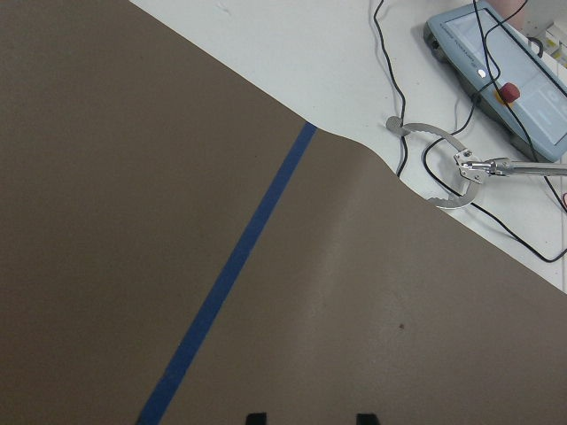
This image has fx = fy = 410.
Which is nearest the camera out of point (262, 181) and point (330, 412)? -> Point (330, 412) is nearer the lens.
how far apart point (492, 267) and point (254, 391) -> My estimate is 229 mm.
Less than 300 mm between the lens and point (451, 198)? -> Nope.
